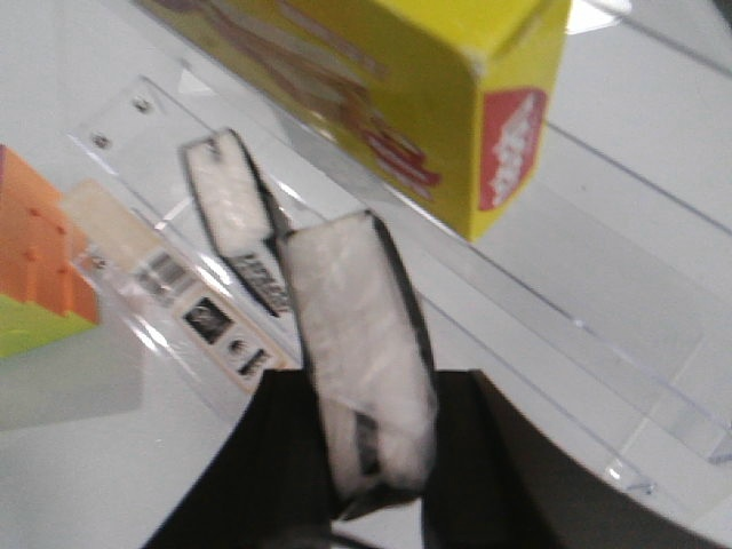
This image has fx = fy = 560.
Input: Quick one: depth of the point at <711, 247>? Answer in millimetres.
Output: Around 347 millimetres.
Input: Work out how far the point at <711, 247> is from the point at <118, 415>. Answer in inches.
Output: Around 14.6 inches.
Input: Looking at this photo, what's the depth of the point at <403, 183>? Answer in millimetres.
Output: Around 197 millimetres.
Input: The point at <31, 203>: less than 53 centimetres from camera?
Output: Yes.
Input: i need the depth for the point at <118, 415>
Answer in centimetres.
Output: Around 33.7 centimetres.
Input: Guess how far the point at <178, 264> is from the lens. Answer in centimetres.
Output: Around 27.4 centimetres.
